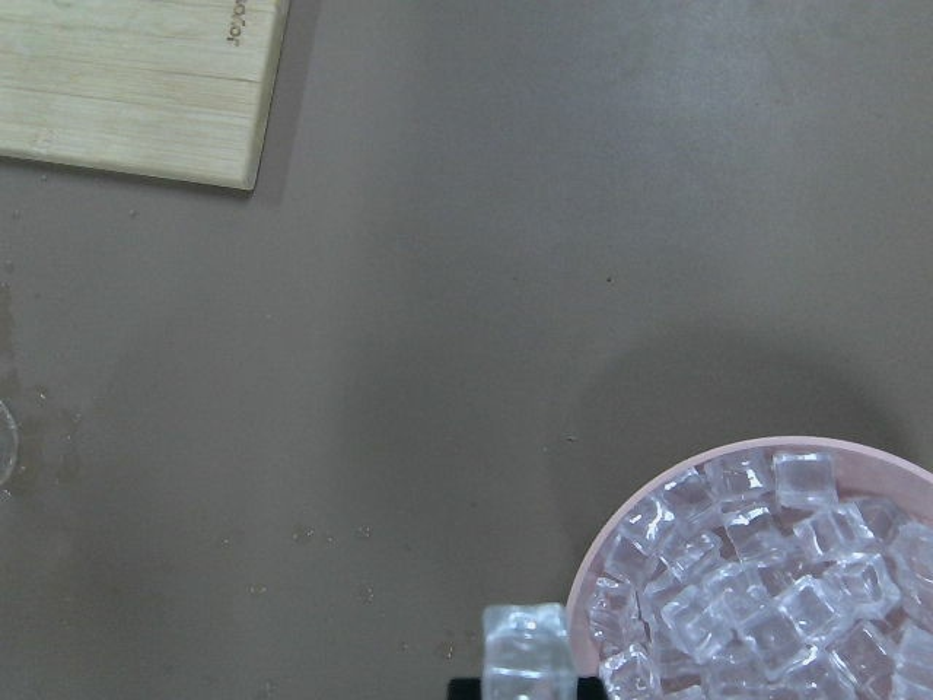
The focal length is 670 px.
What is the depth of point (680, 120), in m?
0.391
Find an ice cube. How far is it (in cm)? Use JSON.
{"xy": [814, 605], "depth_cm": 31.1}
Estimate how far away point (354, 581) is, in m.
0.407
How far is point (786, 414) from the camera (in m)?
0.374
